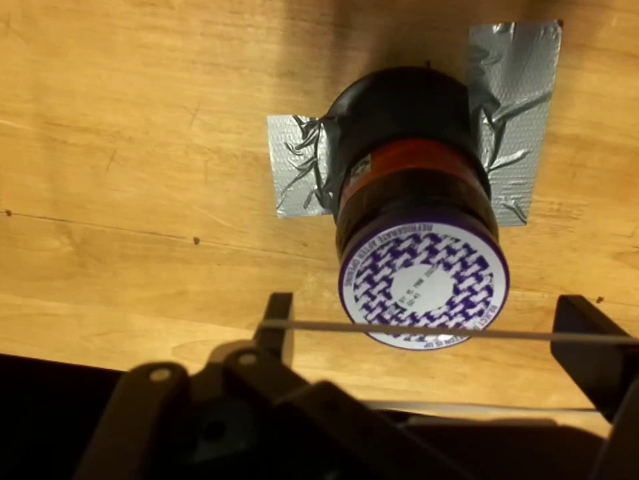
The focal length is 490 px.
Prompt: How far apart, point to point, are the spot at (524, 387) and the orange label at pixel (421, 157)? Round it. Tell me briefly.
Response: Roughly 28 centimetres in a straight line.

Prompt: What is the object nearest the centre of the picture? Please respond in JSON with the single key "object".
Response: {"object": "jar with a purple and white lid"}

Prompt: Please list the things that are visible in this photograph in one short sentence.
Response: A dark jar with a patterned lid, a black round holder, pieces of silver tape, a wooden surface, and a black gripper with thin bands are visible.

Prompt: What's the depth of the orange label at pixel (421, 157) in this frame? Round it. Tell me briefly.
Response: 21 centimetres or so.

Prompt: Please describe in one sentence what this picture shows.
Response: The picture shows a black gripper with thin bands stretched between its fingers, near a dark jar with a purple and white lid that sits in a black holder taped to a wooden surface.

